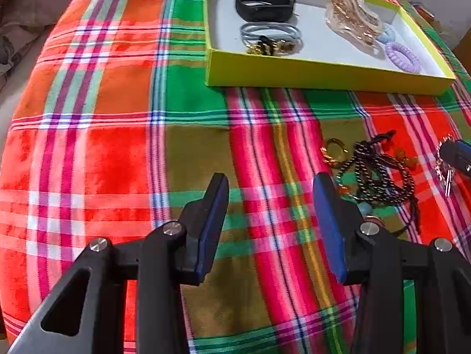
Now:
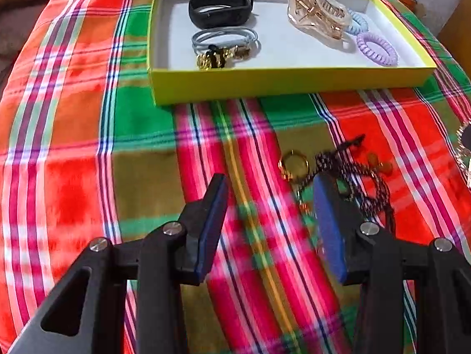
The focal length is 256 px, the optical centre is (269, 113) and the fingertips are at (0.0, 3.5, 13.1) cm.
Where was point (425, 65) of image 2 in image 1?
[446, 76]
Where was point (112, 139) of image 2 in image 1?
[164, 113]
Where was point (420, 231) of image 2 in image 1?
[438, 223]
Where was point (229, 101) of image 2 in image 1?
[276, 89]
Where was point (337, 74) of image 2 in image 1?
[372, 75]
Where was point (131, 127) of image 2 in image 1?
[183, 103]
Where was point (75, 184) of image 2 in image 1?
[122, 153]
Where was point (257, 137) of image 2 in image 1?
[303, 123]
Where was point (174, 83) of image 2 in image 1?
[231, 65]
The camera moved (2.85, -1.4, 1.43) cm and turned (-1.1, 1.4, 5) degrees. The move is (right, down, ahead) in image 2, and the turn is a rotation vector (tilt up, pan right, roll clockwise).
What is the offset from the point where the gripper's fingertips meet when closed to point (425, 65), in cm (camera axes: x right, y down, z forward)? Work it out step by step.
Same point in image 1: (446, 76)
Lens distortion: too large to triangulate
Depth: about 24.9 cm
Right of the camera: about 17.8 cm
Down from the camera: about -5.4 cm
From the fingertips = (right, down, depth) - fingertips = (17.8, -5.4, 24.9) - (0.0, 3.5, 13.1) = (17.8, -8.9, 11.8) cm
Between the fingers? no
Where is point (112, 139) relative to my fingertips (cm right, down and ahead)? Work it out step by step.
Same point in image 1: (164, 113)
Lens distortion: too large to triangulate
Depth: about 14.4 cm
Right of the camera: about -10.2 cm
Down from the camera: about 1.7 cm
From the fingertips = (right, down, depth) - fingertips = (-10.2, 1.7, 14.4) - (0.0, 3.5, 13.1) = (-10.2, -1.8, 1.3) cm
Between the fingers? no
